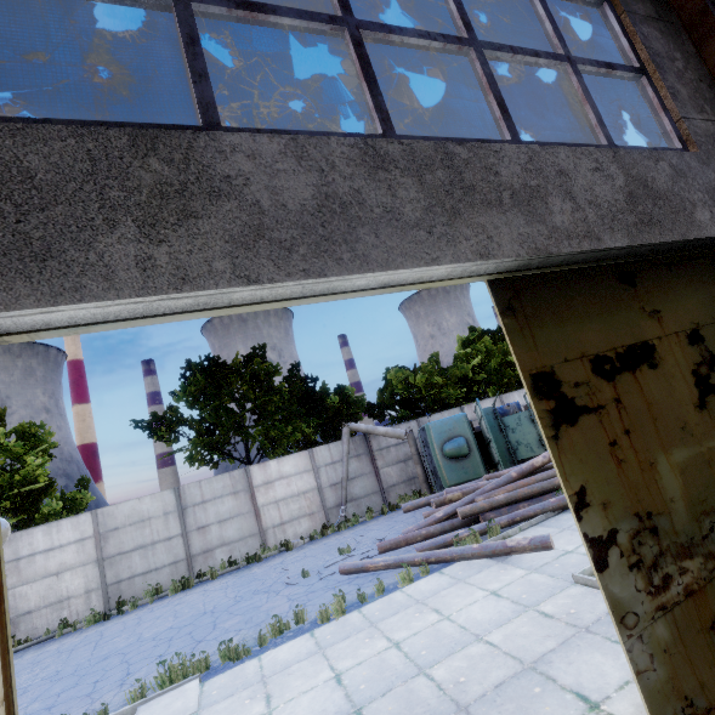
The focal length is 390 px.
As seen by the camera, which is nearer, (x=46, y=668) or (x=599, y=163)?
(x=599, y=163)

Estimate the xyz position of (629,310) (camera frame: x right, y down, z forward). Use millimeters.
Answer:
(2162, -373, 3024)

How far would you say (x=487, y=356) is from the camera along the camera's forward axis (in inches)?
956

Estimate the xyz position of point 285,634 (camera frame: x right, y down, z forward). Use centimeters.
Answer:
(-144, 562, 780)

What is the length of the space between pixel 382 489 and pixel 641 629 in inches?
680

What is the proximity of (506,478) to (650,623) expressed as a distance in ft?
33.4

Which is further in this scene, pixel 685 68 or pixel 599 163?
pixel 685 68

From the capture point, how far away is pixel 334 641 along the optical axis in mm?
6858

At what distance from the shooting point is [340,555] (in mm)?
12575

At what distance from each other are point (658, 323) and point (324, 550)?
44.5ft

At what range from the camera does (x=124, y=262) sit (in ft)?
5.73

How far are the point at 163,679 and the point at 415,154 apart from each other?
921 cm

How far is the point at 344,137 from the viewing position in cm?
236

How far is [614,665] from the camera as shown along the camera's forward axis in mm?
4235

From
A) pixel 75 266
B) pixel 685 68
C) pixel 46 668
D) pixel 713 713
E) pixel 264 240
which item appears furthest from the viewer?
pixel 46 668

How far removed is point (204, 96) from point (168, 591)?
16.9 metres

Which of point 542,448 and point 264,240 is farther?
point 542,448

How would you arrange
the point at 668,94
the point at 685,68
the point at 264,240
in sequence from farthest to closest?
the point at 685,68, the point at 668,94, the point at 264,240

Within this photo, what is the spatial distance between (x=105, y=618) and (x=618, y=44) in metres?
19.1

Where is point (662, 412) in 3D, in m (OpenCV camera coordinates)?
(2.26, 0.41, 2.80)

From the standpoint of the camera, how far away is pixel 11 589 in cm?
1384

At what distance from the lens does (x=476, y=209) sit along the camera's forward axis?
99.3 inches

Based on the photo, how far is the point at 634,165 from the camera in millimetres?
3270
